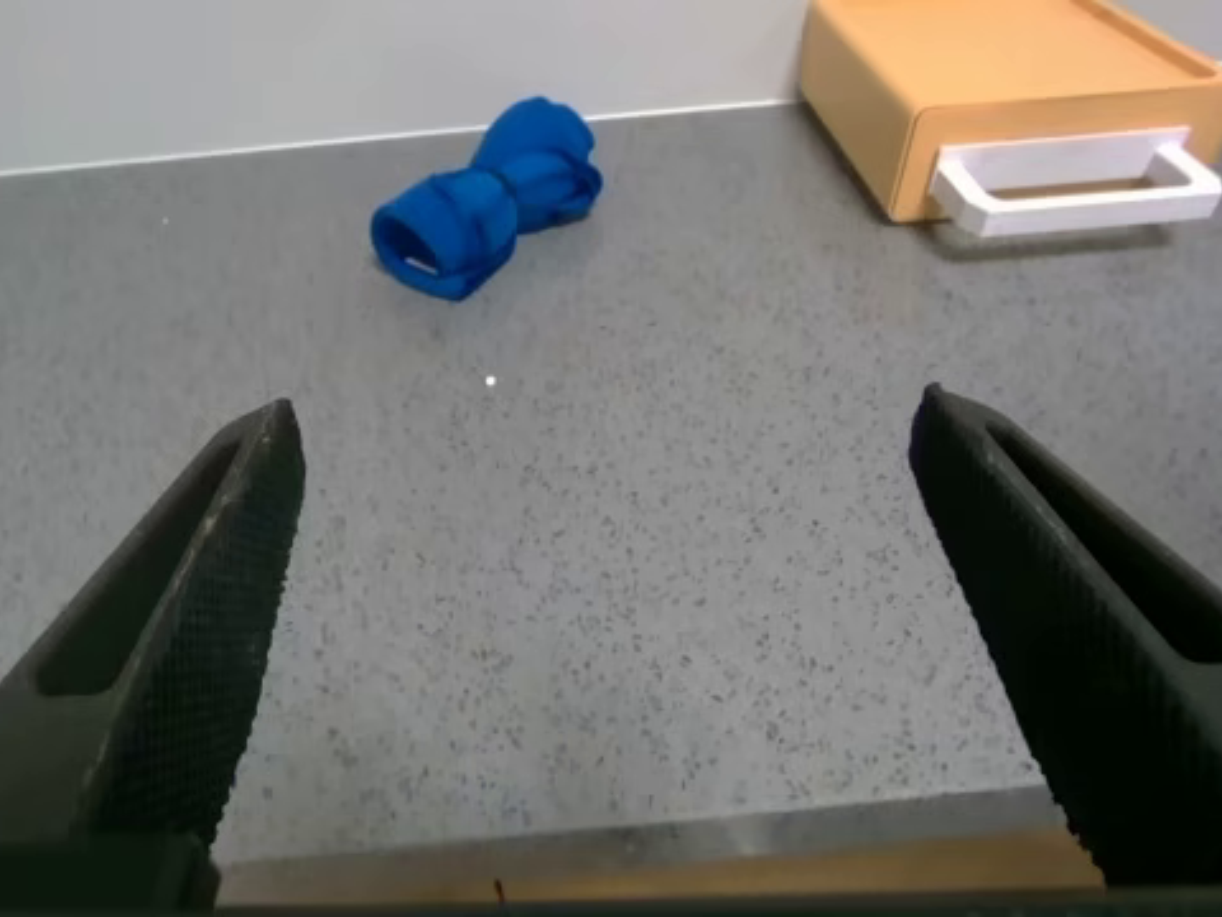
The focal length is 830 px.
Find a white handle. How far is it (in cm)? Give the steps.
Position in the image: (1136, 154)
Edges: (933, 194), (1212, 172)
Apparent size = √((1212 - 933)² + (194 - 172)²) = 280 px
Real size ≈ 15.4 cm
Distance from the camera = focal length × real size / apparent size = 830 × 15.4 / 280 = 45.6 cm
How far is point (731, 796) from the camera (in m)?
0.275
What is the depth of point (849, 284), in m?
0.483
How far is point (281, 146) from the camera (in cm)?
66.7
